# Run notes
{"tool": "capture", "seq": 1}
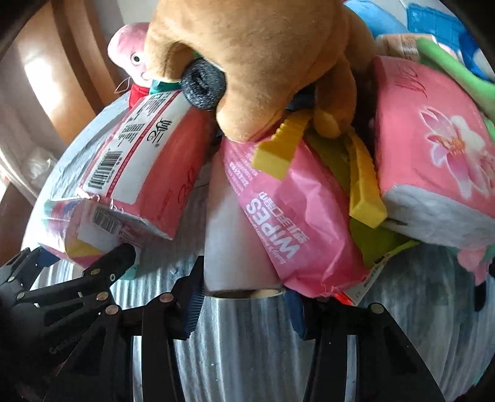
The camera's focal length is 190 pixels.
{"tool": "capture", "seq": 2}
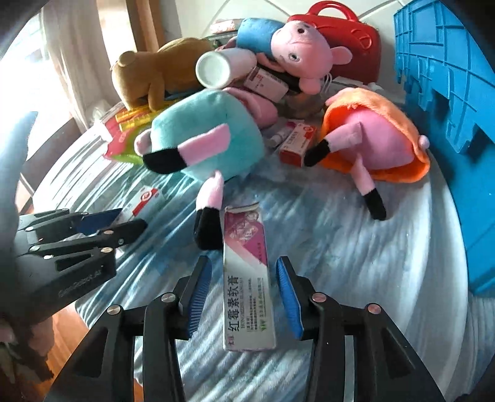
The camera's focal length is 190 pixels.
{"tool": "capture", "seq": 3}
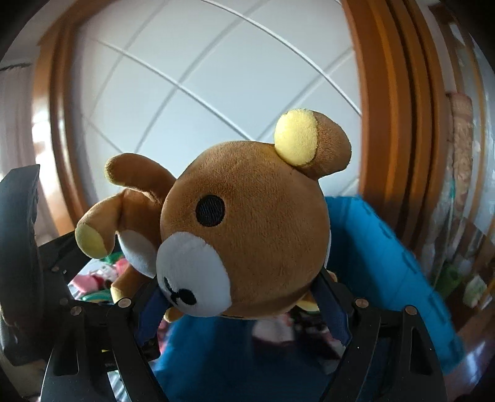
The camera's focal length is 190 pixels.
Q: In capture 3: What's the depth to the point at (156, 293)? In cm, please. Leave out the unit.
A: 8.1
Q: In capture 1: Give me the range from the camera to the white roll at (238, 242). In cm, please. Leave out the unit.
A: 9.1
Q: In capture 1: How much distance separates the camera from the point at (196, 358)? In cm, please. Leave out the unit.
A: 9.5
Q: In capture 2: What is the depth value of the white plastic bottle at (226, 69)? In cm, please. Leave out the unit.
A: 17.3
